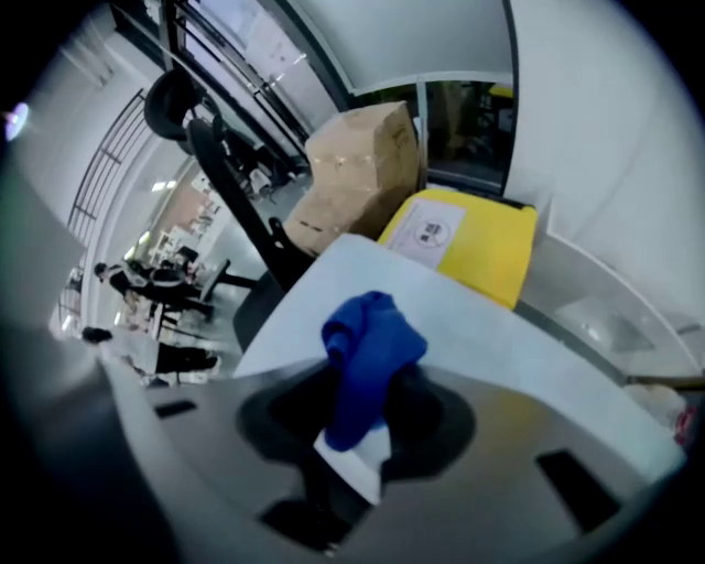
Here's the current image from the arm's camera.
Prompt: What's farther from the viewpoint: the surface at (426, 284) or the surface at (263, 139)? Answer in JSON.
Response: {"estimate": "surface at (263, 139)"}

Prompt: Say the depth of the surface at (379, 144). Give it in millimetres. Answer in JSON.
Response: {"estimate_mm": 517}

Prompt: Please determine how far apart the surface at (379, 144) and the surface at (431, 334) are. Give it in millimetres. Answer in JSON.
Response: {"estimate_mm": 662}

